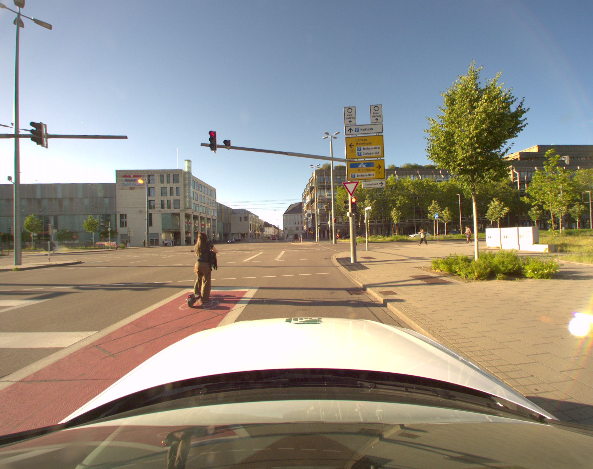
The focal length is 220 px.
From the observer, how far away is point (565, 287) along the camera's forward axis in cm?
486

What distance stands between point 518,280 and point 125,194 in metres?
77.2

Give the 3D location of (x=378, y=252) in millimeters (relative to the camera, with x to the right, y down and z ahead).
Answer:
(5679, 1356, 16066)

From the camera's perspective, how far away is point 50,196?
59.0 m

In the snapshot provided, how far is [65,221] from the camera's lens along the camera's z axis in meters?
59.4

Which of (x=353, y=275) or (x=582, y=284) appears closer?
(x=582, y=284)

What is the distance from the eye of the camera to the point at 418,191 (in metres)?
55.5

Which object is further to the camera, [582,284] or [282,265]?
[282,265]

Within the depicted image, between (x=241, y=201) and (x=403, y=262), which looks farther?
(x=241, y=201)

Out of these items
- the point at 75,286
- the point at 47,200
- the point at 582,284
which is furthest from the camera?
the point at 47,200

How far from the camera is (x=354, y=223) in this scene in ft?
219

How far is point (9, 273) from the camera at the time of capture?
9.73 meters

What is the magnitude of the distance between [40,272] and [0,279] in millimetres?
1855

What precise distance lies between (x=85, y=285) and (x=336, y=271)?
8.37 m

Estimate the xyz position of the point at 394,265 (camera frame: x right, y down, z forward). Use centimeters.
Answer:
(391, 134, 919)

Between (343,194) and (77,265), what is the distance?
2003 inches

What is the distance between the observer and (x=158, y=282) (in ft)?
24.1

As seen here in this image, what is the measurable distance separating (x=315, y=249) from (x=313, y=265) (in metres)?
9.99

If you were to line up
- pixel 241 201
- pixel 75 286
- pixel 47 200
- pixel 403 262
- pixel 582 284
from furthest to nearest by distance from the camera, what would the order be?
pixel 47 200, pixel 241 201, pixel 403 262, pixel 75 286, pixel 582 284

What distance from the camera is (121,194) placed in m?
60.3

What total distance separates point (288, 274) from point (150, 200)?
222ft

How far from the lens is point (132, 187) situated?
60.5m

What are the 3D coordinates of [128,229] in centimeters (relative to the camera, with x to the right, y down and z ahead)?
(-4690, -102, 6027)
